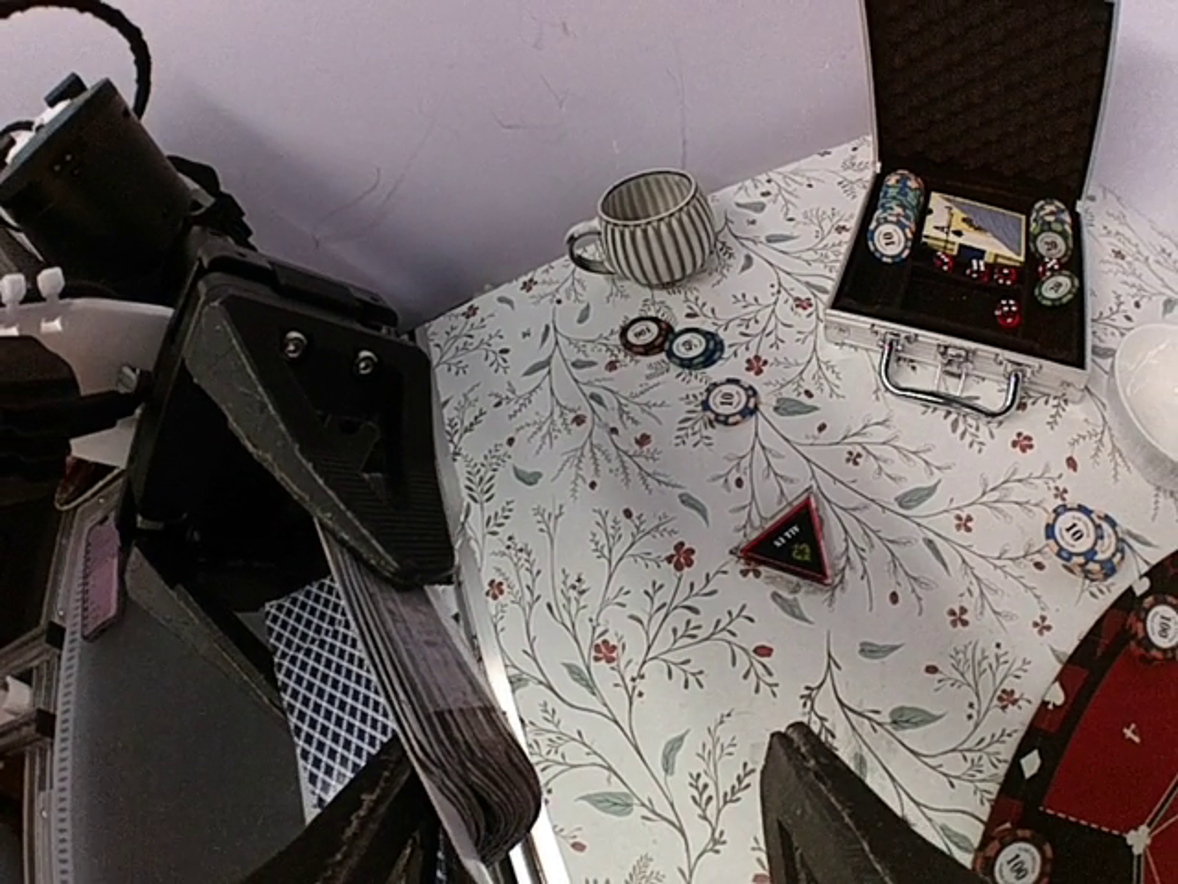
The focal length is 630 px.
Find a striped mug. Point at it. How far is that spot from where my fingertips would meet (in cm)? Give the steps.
Where the fingertips would meet: at (600, 760), depth ≈ 9.3 cm
Striped mug: at (654, 225), depth ≈ 48.3 cm
Ahead = object depth − fingertip depth = 48.3 − 9.3 = 39.0 cm
Right of the fingertips ≈ 4.8 cm
Down from the fingertips ≈ -22.3 cm
Total distance = √(ahead² + right² + down²) = √(39.0² + 4.8² + (-22.3)²) = 45.2 cm
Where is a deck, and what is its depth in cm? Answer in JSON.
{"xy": [433, 728], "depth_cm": 8.0}
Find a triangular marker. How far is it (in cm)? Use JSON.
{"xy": [786, 538], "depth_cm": 37.5}
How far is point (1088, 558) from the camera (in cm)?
28.2
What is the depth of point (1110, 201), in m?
0.45
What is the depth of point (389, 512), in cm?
11.7
